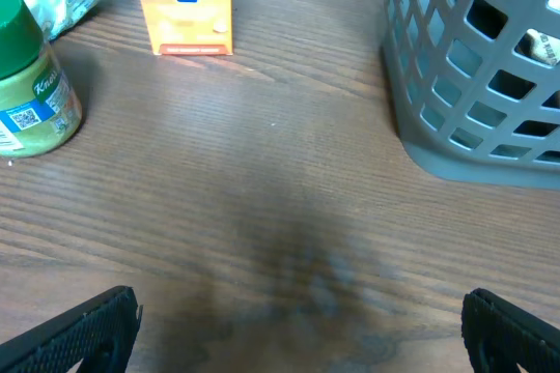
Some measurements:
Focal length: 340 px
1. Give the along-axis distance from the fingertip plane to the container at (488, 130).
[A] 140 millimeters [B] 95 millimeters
A
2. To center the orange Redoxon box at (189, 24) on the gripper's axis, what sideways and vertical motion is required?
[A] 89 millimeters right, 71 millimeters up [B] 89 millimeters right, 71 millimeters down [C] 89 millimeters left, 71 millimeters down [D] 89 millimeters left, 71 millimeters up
D
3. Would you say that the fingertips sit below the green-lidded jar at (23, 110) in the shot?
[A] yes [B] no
A
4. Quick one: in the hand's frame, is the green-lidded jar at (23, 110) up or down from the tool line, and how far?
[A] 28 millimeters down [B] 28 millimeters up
B
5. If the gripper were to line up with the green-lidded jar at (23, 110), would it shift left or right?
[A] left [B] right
A
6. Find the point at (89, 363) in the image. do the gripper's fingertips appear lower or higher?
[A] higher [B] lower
A
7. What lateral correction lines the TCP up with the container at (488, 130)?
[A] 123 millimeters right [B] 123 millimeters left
A
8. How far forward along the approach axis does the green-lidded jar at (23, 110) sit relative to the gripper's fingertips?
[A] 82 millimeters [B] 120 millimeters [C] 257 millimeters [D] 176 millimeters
B
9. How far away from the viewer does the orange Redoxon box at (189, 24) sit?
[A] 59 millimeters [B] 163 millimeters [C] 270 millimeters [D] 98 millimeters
C
